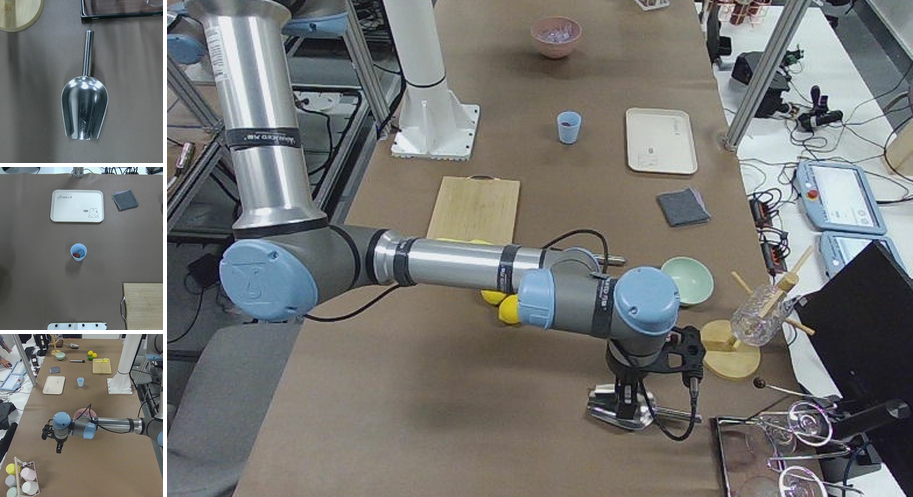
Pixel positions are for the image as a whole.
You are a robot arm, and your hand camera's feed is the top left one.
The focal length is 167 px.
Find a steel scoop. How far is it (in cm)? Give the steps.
Pixel: (85, 111)
Endpoints: (84, 42), (84, 140)
Apparent size = 140 - 42 = 98 px
Real size: about 21.4 cm
Distance from the camera = focal length * real size / apparent size = 167 * 21.4 / 98 = 36.5 cm
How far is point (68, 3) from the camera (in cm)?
40.1
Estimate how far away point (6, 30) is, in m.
0.39
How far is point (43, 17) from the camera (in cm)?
39.8
